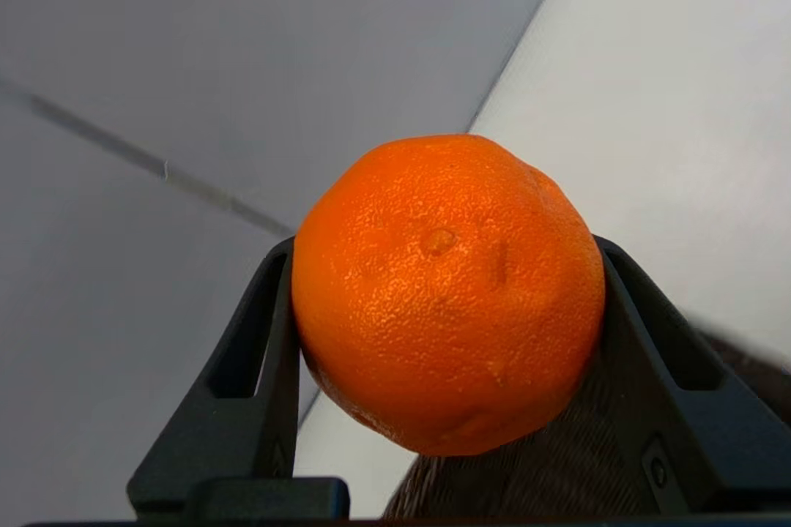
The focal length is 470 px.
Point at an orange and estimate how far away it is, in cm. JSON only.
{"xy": [450, 275], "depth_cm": 8.2}
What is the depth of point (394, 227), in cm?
8.8
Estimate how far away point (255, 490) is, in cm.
6.1
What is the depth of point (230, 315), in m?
0.325
